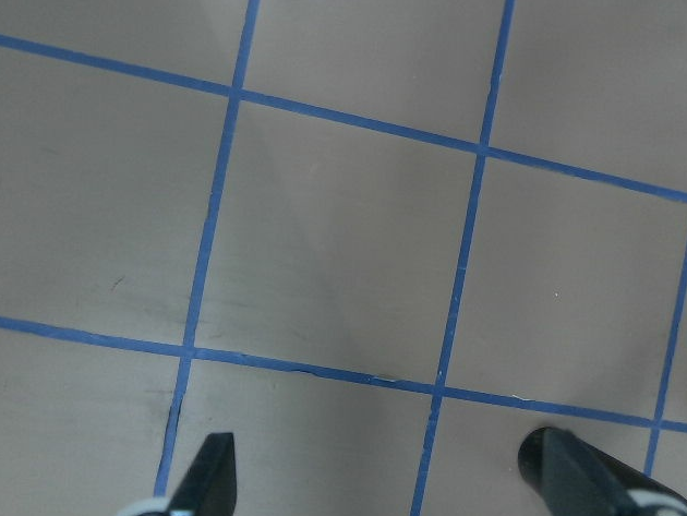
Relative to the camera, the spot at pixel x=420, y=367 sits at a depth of 0.49 meters.
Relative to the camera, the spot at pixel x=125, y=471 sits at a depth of 0.45 meters.
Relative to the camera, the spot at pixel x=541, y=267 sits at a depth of 0.50 meters.
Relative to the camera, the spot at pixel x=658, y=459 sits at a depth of 0.52 meters.
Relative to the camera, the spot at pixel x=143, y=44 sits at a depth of 0.45 meters.
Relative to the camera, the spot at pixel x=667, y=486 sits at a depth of 0.53 meters.
